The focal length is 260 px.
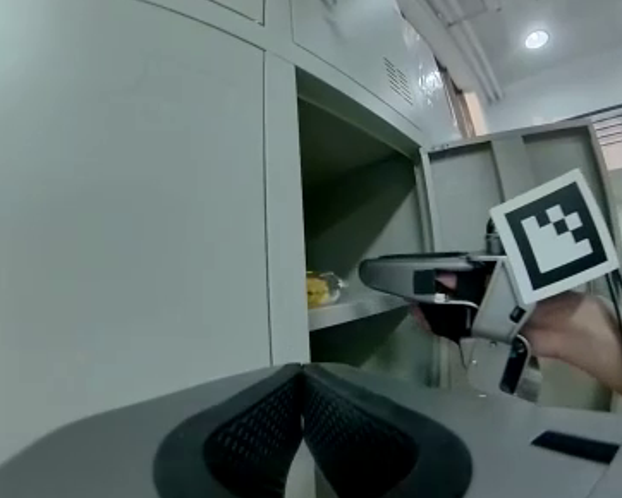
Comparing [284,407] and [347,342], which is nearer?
[284,407]

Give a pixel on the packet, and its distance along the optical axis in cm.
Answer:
(320, 289), 27.0 cm

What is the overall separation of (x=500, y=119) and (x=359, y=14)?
266.38 inches

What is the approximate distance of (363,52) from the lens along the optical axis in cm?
27.2

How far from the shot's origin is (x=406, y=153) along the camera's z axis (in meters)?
0.35

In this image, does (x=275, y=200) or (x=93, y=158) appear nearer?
(x=93, y=158)

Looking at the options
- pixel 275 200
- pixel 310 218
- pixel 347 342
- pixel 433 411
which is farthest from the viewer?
pixel 310 218

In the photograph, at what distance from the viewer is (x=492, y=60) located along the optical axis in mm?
3938

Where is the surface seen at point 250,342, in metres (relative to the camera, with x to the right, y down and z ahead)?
(-0.034, 0.052, 0.138)

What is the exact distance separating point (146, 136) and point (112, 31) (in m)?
0.07

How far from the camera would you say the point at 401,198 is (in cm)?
42.0

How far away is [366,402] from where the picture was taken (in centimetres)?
7.7

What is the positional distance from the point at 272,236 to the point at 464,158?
12.48 inches

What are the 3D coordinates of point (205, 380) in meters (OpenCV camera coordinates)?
(-0.053, 0.067, 0.118)

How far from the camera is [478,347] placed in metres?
0.17

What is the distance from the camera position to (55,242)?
0.260 ft

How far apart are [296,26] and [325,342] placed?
55.0 centimetres

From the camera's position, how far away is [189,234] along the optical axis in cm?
12.1
